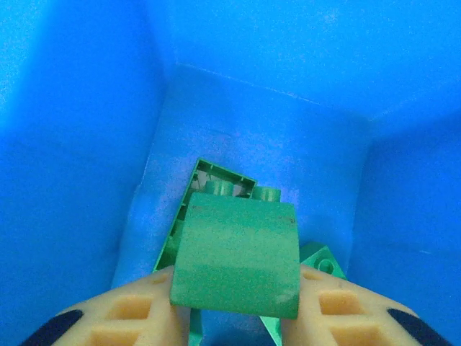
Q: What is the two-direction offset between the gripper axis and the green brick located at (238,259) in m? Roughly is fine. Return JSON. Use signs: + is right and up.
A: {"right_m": 0.00, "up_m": 0.02}
